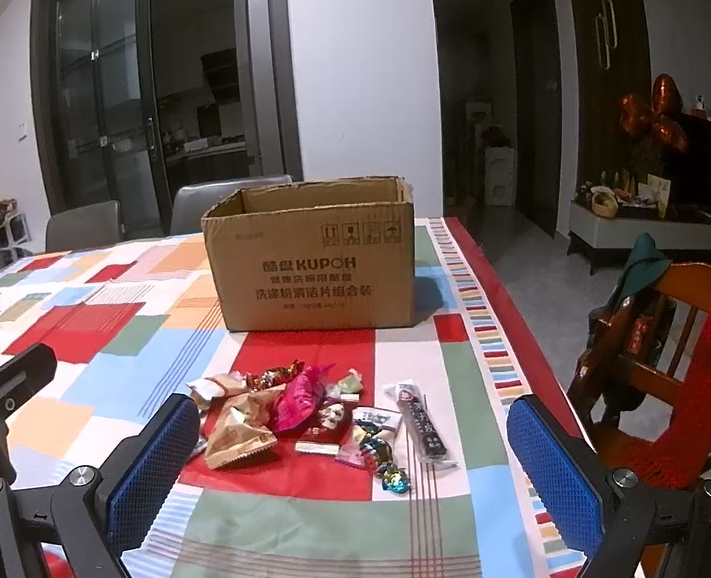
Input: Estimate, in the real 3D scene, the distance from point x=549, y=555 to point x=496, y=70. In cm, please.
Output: 407.5 centimeters
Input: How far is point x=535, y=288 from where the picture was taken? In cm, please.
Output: 198.9 centimeters
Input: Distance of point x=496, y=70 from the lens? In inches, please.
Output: 125.4 inches
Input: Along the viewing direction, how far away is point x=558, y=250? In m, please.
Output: 2.468 meters
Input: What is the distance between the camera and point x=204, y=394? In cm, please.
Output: 32.2 centimeters
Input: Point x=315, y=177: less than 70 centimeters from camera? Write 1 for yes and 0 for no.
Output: 0
